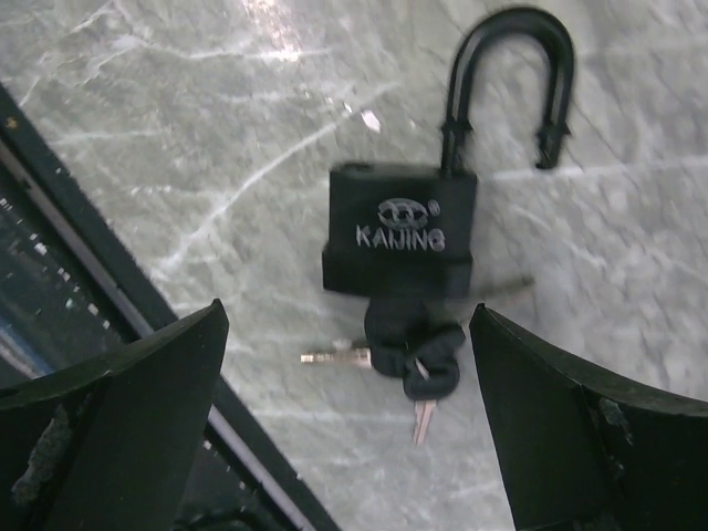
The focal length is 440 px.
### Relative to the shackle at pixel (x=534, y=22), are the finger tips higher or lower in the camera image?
Lower.

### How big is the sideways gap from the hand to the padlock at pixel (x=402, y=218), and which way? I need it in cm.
Right by 1.9 centimeters.

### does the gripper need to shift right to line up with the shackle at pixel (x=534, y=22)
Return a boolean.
True

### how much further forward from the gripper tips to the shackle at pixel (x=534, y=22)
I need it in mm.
66 millimeters.

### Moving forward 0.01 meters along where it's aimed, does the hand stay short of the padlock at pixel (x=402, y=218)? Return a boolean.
True

